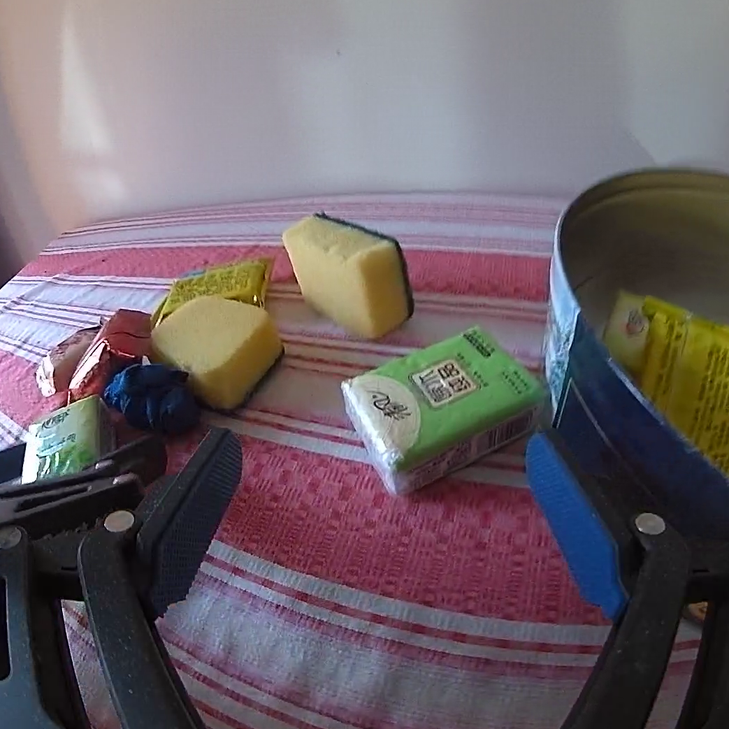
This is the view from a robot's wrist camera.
Determine whether the small green pack at 441,405 is narrower than 4 inches.
=> Yes
Which is closer to where the photo was taken from, the yellow packet at 243,279 or the small green pack at 441,405?
=> The small green pack
